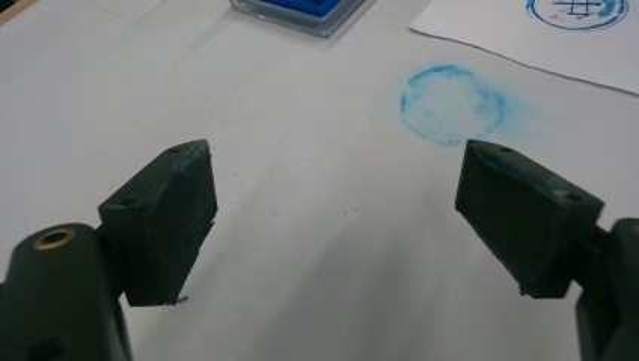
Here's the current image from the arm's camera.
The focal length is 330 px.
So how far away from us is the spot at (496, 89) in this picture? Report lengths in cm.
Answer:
15.2 centimeters
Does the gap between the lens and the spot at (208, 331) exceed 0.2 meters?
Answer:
no
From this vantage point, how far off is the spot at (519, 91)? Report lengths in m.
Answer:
0.149 meters
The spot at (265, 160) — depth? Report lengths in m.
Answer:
0.159 meters
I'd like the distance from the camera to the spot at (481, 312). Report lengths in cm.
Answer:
10.8 centimeters
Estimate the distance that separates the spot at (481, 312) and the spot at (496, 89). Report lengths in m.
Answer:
0.101 meters
